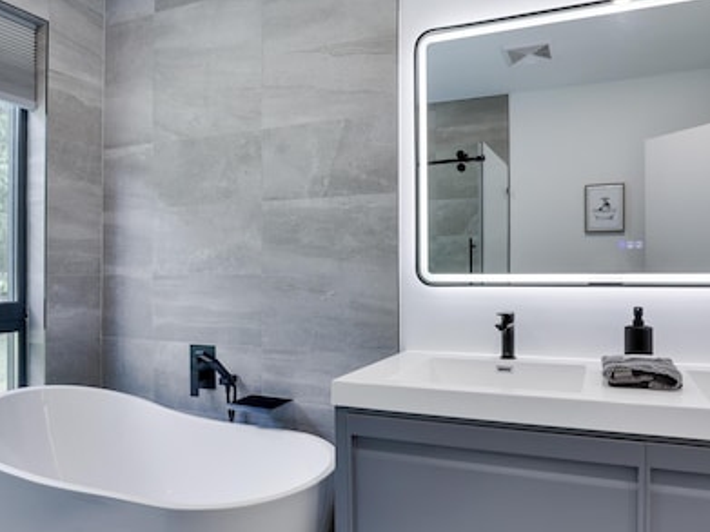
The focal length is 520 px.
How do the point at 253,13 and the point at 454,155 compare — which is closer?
the point at 454,155

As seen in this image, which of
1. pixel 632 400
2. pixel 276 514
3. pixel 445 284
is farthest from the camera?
pixel 445 284

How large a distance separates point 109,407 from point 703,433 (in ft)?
7.09

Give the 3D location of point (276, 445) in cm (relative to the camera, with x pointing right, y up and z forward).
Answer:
(-27, -65, 194)

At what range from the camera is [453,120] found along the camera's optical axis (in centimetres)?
182

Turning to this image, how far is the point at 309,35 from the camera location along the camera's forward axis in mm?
2100

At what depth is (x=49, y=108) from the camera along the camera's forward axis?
7.98 feet

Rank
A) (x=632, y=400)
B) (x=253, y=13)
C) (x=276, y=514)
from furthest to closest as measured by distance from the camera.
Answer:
(x=253, y=13) → (x=276, y=514) → (x=632, y=400)

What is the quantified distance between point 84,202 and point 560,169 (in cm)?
213

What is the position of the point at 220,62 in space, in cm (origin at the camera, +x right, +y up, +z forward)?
(-56, 87, 232)

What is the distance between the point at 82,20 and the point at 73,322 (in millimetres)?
1394

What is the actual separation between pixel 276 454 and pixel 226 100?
1464mm

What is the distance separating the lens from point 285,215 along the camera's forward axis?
2.15 metres

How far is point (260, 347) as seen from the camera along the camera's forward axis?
2192 millimetres

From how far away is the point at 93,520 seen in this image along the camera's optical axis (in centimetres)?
144

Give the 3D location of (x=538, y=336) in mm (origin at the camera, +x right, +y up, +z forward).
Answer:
(610, -234, 1672)

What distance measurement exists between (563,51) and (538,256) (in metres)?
0.68

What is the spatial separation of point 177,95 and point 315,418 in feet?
5.08

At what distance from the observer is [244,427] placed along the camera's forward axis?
2.03m

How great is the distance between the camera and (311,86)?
2097 millimetres

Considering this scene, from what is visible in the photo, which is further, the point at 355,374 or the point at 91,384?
the point at 91,384

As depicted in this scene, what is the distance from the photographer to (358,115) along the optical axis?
199 cm
